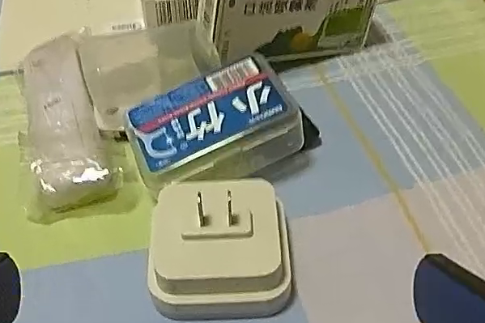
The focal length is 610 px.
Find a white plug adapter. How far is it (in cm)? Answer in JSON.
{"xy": [219, 252], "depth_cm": 25.6}
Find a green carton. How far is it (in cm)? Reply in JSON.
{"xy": [287, 9], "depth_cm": 35.8}
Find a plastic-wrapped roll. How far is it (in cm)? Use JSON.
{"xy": [63, 130], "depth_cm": 32.7}
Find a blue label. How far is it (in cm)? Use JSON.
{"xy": [212, 122], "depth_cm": 30.1}
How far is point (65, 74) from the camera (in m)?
0.366
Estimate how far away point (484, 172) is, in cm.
31.6
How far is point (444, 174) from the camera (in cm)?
31.7
